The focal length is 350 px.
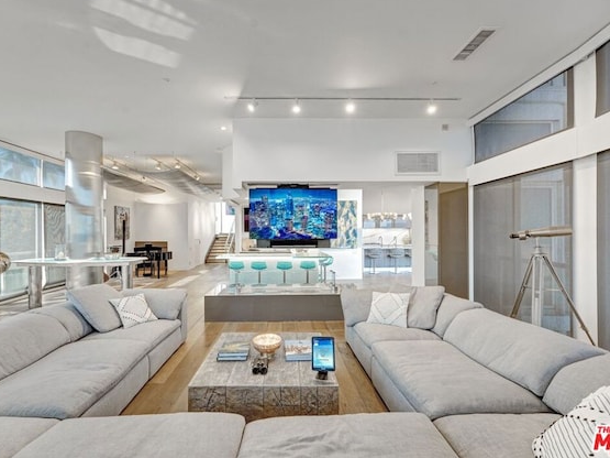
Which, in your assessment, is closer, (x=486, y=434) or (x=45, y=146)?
(x=486, y=434)

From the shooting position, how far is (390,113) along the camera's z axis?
5.64 meters

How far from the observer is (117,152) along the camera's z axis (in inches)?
313

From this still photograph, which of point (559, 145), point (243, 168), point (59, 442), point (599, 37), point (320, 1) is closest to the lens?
point (59, 442)

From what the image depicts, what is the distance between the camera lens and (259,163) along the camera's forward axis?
18.9 feet

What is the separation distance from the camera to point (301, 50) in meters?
3.59

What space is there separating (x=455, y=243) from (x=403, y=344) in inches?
142

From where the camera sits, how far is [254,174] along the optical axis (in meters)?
5.75

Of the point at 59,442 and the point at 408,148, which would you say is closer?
the point at 59,442

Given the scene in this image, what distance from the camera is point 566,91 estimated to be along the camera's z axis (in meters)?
4.12

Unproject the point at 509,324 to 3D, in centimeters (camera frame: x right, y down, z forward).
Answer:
(158, 73, 276)

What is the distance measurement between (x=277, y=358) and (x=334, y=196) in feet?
13.1

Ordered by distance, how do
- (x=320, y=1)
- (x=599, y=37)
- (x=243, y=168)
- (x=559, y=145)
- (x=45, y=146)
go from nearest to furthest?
(x=320, y=1) < (x=599, y=37) < (x=559, y=145) < (x=243, y=168) < (x=45, y=146)

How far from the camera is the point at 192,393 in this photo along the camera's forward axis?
7.93 ft

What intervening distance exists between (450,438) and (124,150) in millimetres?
8164

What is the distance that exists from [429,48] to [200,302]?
578cm

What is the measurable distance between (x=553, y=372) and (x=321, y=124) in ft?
15.3

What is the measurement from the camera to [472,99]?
5095mm

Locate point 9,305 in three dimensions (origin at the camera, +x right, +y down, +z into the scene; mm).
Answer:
(-5820, 1502, 6688)

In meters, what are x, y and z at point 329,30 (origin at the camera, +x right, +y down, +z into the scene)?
(0.22, -1.84, 3.25)

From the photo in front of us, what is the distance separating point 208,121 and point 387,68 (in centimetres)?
315

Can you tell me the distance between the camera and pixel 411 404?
7.53 ft

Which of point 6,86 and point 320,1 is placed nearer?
point 320,1
